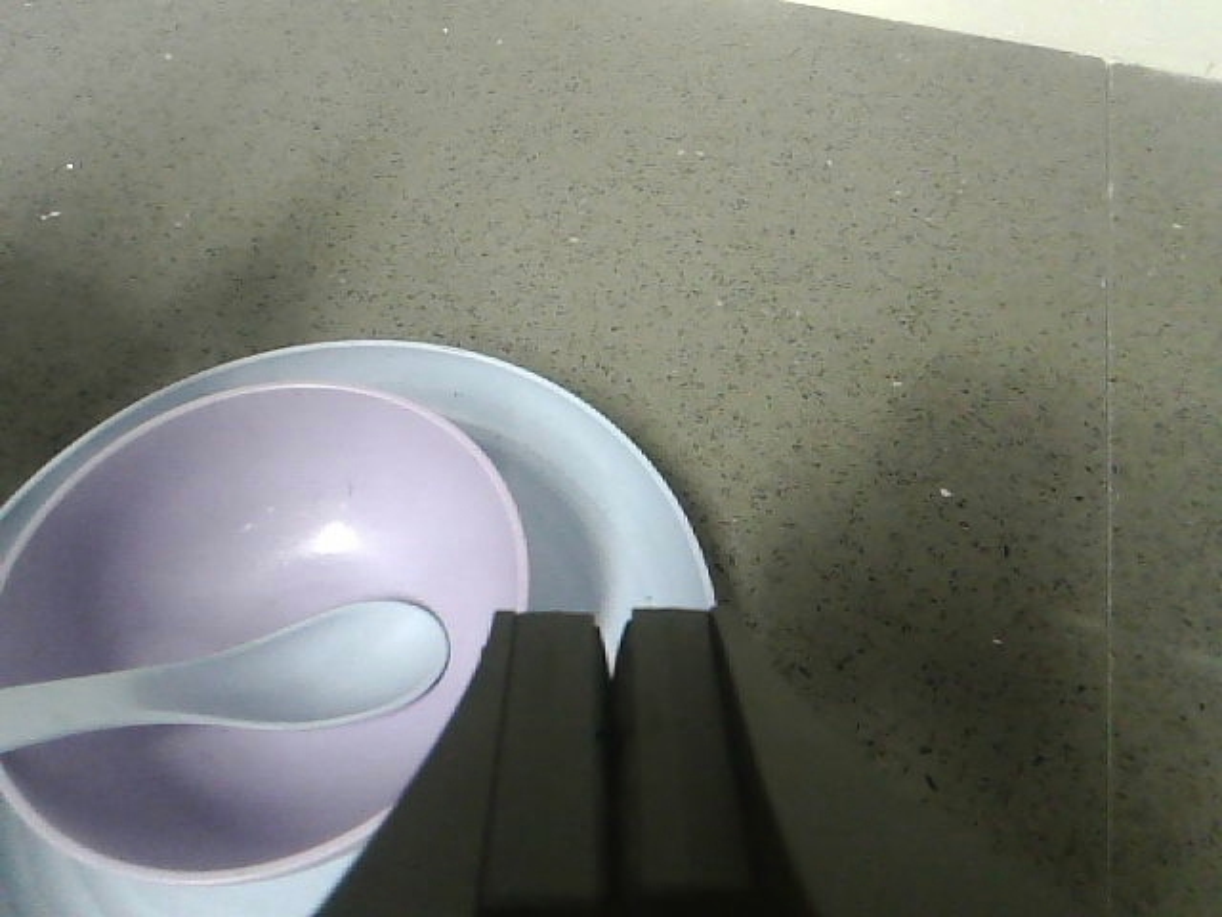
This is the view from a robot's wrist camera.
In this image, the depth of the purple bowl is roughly 0.29 meters.
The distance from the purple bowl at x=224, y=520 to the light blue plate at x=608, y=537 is 0.12 meters.
